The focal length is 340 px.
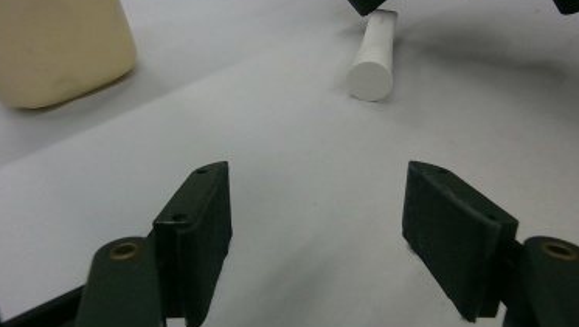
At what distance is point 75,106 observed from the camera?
205 mm

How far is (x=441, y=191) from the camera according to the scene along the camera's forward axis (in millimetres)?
82

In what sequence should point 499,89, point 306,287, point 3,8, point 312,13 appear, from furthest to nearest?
point 312,13 → point 499,89 → point 3,8 → point 306,287

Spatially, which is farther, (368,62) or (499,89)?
(499,89)

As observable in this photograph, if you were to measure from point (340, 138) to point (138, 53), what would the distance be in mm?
165

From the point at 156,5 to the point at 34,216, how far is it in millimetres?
224

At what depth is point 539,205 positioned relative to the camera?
0.525 ft

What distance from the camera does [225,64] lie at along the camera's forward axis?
238mm

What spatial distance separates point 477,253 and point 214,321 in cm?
9.4

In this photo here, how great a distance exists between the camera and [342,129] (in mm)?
194

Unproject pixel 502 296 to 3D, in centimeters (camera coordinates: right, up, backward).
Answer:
(4.4, -2.8, -7.0)

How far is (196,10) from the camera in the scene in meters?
0.30

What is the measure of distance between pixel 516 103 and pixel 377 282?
161mm

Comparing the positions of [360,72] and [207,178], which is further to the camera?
[360,72]

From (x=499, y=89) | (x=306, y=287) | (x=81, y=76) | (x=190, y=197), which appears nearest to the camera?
(x=190, y=197)

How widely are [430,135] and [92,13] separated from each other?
0.20 meters

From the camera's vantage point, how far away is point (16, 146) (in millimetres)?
182

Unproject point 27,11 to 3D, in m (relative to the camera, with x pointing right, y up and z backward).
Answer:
(-0.127, 0.074, -0.162)

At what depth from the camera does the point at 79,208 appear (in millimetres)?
156

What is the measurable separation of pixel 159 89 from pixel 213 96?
3.7cm

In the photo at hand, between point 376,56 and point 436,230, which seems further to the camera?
point 376,56

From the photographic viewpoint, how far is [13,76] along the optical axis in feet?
0.58

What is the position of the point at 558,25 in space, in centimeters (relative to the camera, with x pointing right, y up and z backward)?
(23.2, 12.0, -28.9)
